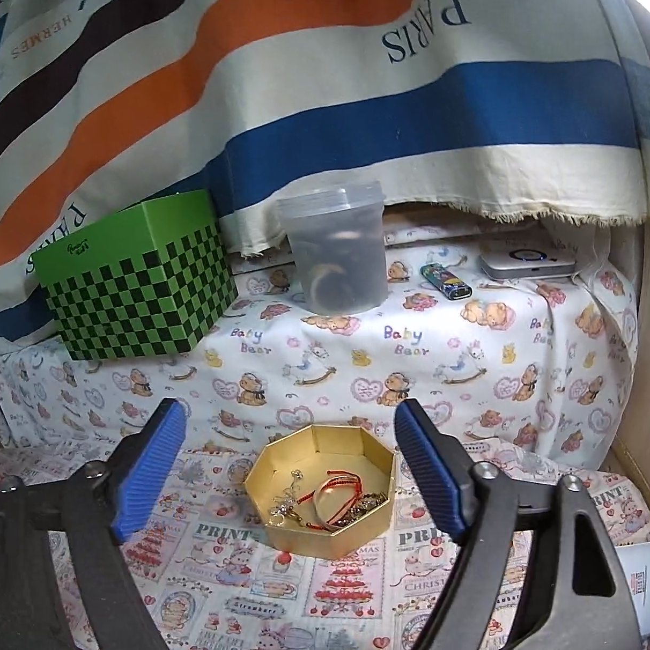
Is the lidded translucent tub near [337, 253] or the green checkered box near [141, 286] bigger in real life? green checkered box
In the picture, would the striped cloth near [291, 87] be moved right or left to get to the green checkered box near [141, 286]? left
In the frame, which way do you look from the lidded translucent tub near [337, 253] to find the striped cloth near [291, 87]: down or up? up
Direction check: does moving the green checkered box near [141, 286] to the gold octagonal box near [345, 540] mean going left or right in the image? right
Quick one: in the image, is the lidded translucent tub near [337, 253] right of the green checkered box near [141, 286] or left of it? right
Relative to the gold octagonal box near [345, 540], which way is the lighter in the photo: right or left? right
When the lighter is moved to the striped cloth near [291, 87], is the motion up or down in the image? up
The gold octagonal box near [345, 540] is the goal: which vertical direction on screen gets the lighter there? down
